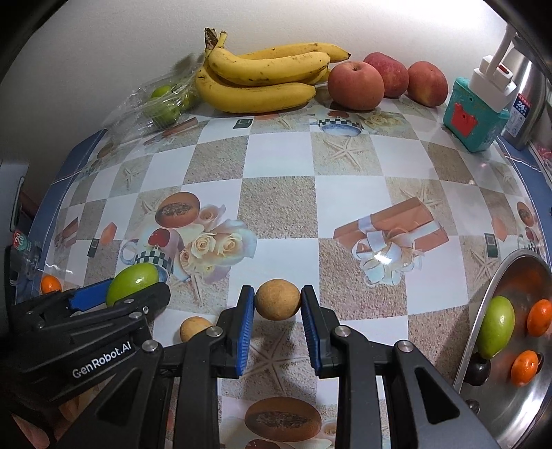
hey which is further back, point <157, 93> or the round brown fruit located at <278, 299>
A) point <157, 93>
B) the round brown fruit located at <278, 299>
A
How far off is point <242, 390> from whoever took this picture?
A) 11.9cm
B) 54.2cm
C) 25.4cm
A
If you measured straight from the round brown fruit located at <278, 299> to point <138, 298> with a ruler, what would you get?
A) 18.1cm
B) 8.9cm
B
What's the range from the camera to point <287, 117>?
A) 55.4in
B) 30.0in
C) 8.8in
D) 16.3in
C
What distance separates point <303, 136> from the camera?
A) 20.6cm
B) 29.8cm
A
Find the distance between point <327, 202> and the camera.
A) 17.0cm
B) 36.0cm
A
